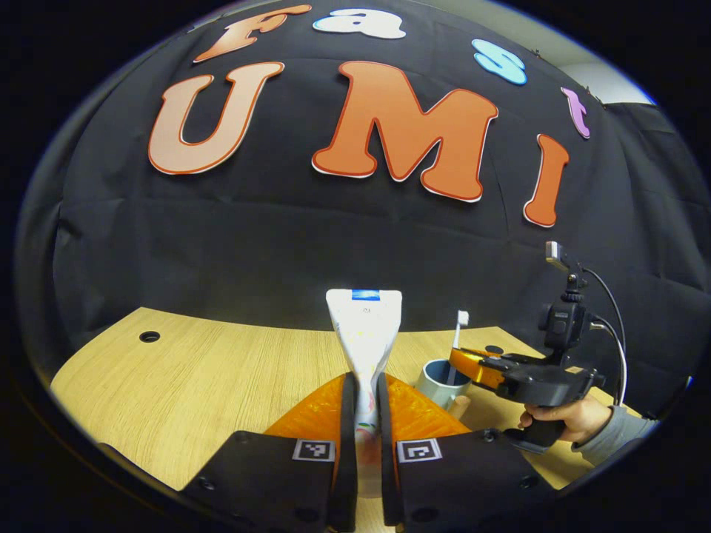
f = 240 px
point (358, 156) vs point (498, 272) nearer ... Point (358, 156).
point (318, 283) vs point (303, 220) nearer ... Point (303, 220).
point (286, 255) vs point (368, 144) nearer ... Point (368, 144).
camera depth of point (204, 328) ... 52.0 cm.
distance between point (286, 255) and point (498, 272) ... 56.4 cm.
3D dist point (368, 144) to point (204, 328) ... 63.3 cm.
